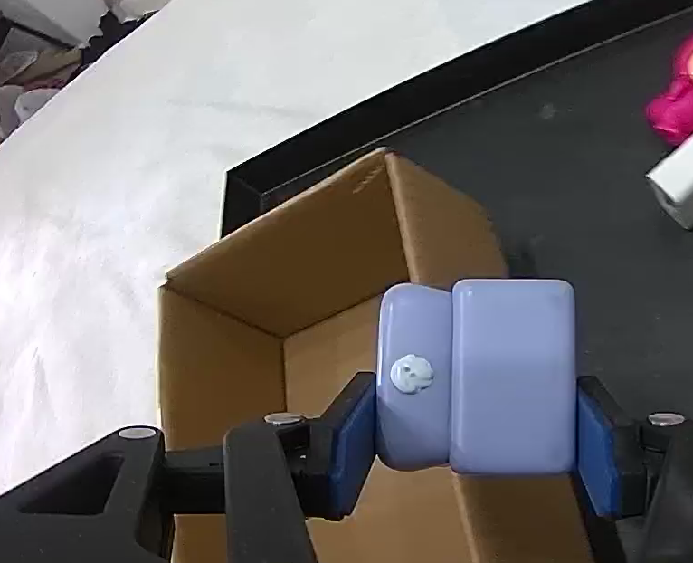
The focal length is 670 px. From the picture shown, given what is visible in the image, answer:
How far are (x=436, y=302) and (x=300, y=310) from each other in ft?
0.718

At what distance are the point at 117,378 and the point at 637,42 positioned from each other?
40.4cm

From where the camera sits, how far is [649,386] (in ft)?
0.839

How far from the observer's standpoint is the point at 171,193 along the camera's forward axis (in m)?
0.511

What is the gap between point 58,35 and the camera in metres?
1.596

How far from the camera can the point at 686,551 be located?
0.193ft

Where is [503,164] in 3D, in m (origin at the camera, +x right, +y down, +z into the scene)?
(0.079, -0.060, 0.333)

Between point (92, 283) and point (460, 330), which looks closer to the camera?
point (460, 330)

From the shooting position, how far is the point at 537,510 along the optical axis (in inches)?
8.43

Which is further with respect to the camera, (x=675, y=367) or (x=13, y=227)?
(x=13, y=227)

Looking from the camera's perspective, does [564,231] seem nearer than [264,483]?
No

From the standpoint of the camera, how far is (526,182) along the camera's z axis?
32.2cm

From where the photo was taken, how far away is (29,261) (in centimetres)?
63.9

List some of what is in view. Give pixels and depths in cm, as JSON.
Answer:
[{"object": "black tray", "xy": [640, 264], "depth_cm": 27.4}, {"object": "lavender block", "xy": [481, 377], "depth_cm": 11.8}]

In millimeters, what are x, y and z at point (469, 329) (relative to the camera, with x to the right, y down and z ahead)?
(22, 9, 120)

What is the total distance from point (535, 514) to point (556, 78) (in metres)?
0.225

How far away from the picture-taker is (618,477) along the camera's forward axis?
8.8 cm
